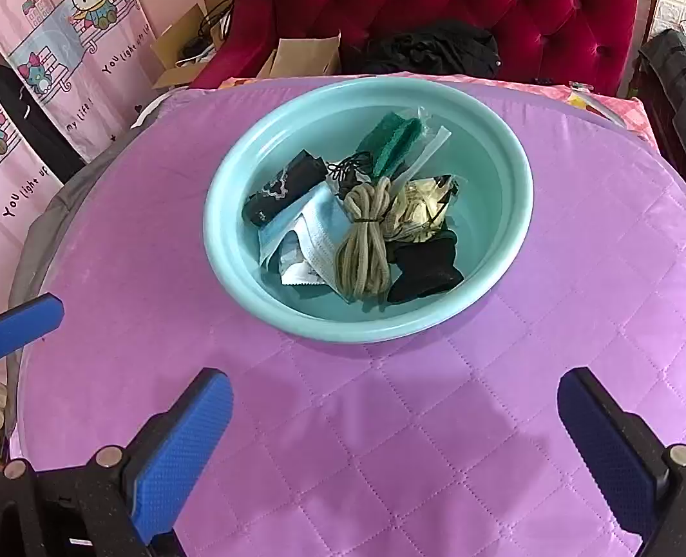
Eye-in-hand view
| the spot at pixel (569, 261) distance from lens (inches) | 12.7 |
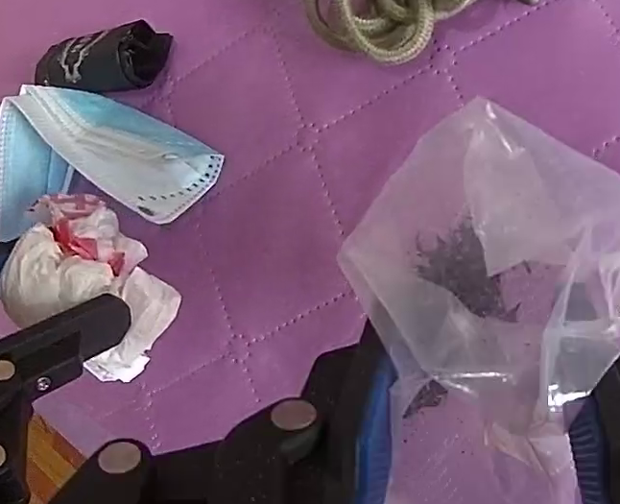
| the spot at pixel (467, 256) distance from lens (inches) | 3.7 |
